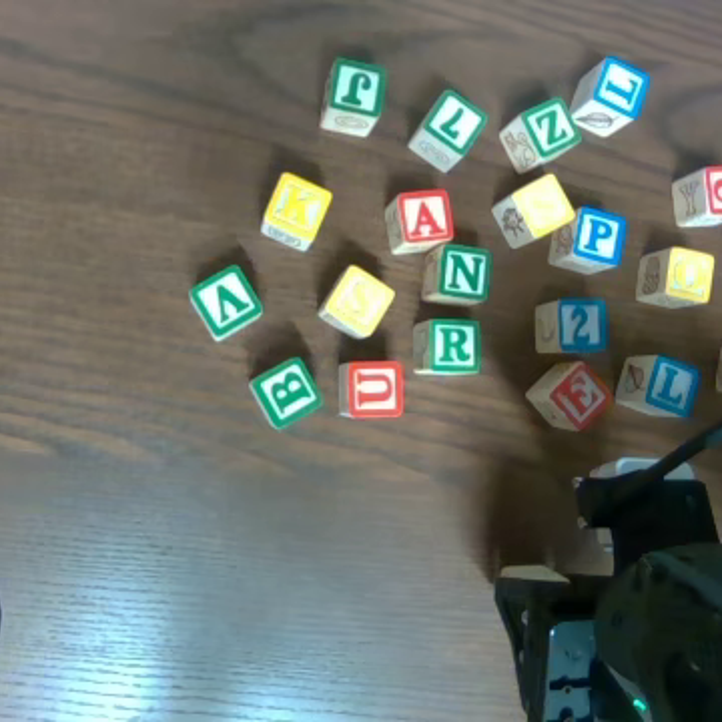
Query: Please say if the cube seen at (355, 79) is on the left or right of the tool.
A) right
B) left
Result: A)
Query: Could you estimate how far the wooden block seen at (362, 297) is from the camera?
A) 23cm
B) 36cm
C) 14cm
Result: B)
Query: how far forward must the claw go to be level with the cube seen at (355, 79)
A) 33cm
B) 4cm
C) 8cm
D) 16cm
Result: A)
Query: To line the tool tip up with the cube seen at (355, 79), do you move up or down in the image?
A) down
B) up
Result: B)
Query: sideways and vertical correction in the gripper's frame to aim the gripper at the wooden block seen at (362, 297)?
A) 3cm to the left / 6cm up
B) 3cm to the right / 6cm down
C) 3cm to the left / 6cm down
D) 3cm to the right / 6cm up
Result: B)
